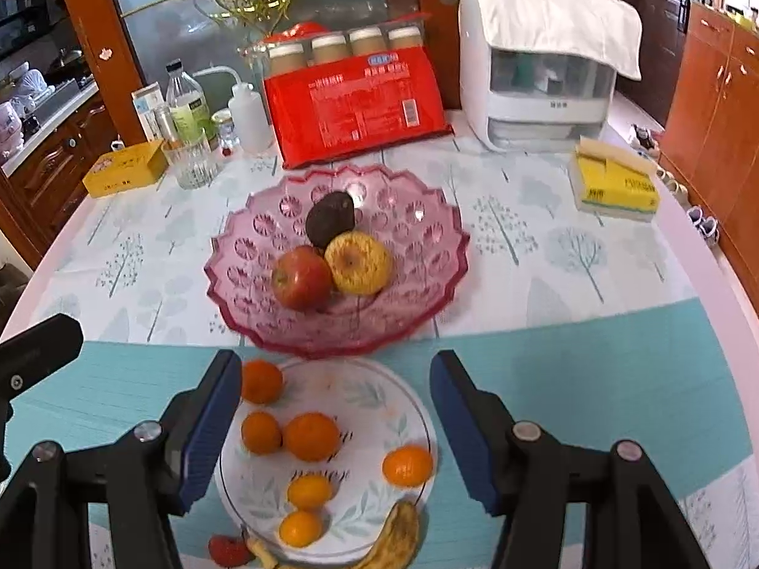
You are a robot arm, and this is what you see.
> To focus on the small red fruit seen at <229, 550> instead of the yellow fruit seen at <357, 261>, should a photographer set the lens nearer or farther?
Nearer.
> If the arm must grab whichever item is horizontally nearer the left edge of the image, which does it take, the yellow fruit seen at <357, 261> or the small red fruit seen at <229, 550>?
The small red fruit.
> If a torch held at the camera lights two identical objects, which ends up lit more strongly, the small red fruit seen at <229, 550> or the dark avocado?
The small red fruit.
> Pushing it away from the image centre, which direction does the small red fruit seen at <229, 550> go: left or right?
Left.
